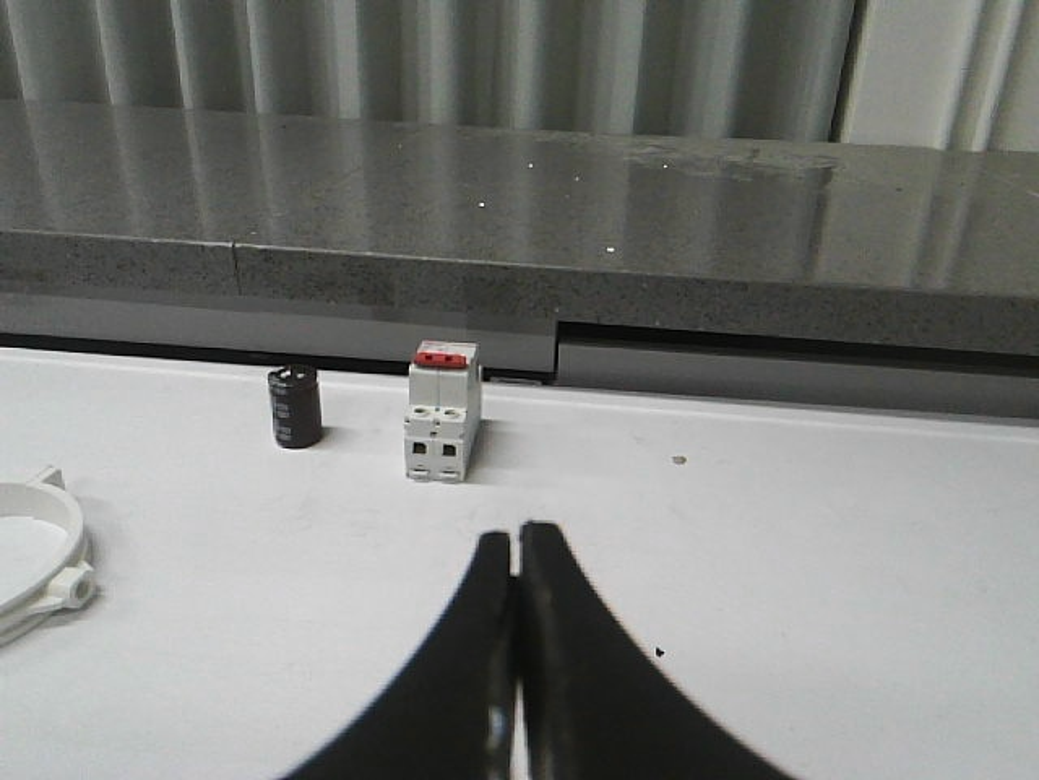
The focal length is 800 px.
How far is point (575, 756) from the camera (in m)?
0.063
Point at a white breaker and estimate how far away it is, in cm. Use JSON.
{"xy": [442, 415], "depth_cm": 46.5}
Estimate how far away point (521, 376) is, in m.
0.593
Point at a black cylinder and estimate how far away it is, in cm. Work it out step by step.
Pixel: (294, 408)
Opposite edges: (291, 366), (299, 447)
Size in pixels = √((299 - 291)² + (447 - 366)²) = 81 px
Real size ≈ 5.2 cm
Depth = focal length · real size / size in pixels = 800 · 5.2 / 81 = 51.4 cm
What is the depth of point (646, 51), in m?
1.011
